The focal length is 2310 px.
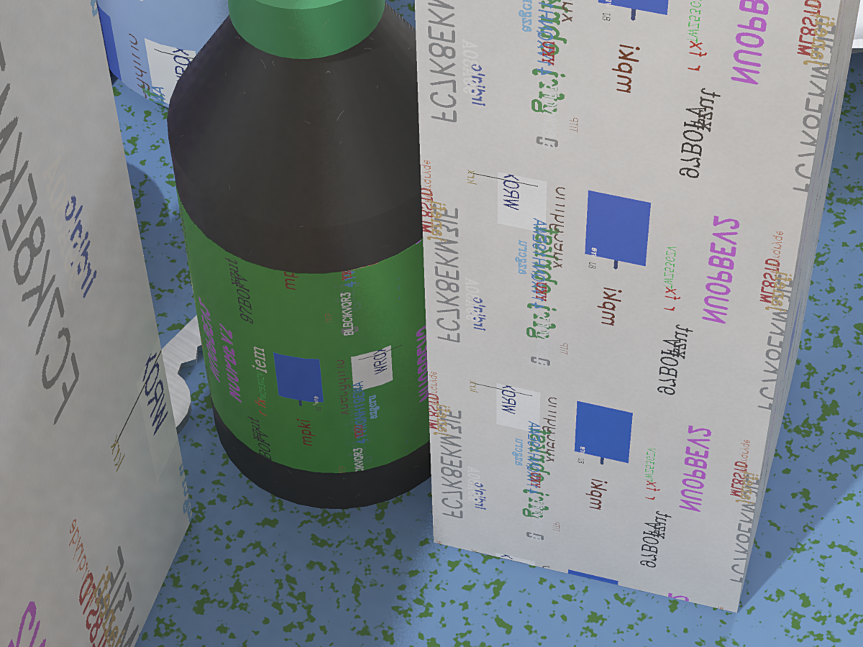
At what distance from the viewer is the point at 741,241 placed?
41.0 cm

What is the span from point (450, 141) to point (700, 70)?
52mm

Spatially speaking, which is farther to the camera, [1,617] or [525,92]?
[1,617]

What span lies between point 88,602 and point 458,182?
0.397 ft

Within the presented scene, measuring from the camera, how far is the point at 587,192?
1.349ft

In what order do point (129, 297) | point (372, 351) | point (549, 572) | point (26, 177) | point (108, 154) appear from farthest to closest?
1. point (549, 572)
2. point (372, 351)
3. point (129, 297)
4. point (108, 154)
5. point (26, 177)

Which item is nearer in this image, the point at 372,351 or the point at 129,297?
the point at 129,297

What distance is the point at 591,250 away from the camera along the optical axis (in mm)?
424

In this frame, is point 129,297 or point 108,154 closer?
point 108,154

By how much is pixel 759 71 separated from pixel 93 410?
0.487 ft

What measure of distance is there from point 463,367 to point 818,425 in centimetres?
11.3

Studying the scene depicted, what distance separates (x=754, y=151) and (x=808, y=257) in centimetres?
9.0

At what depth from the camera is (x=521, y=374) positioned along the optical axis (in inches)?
18.12

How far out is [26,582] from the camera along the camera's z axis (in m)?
0.430

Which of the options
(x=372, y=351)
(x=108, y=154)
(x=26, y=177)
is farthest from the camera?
(x=372, y=351)

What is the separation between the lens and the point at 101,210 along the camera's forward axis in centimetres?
42.2

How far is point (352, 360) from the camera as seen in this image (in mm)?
482

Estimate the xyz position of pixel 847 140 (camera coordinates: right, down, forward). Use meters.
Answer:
(0.107, -0.047, 0.592)

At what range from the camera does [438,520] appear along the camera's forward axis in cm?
51.2

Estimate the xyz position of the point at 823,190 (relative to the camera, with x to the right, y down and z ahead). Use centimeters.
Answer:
(8.1, -2.7, 47.7)

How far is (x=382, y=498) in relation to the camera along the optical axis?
0.527 m

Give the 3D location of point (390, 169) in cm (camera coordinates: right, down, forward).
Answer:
(-0.8, -3.0, 44.7)

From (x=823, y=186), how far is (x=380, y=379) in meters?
0.101
